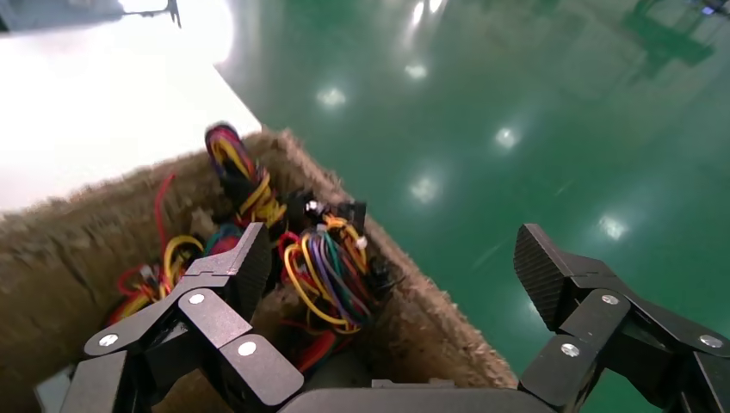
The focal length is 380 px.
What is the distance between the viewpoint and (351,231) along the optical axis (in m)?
0.21

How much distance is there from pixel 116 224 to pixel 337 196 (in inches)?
5.02

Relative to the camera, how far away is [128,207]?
0.21 metres

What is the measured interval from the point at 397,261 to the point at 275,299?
0.241 feet

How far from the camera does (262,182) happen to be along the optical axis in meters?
0.23

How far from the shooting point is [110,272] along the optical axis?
224 mm

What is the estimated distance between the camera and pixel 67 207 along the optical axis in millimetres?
195

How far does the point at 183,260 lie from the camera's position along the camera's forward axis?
0.694 ft

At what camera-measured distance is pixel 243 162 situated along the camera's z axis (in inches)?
8.63

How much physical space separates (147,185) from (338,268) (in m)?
0.12

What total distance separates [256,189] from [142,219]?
0.225 ft

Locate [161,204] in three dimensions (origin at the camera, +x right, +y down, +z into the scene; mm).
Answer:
(-123, -4, 222)

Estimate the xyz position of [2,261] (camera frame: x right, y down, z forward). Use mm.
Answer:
(-181, 25, 184)

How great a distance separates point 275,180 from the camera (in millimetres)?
258

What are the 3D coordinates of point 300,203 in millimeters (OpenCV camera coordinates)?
(-42, -4, 232)

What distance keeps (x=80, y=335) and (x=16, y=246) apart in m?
0.08

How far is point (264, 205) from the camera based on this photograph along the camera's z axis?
234 mm
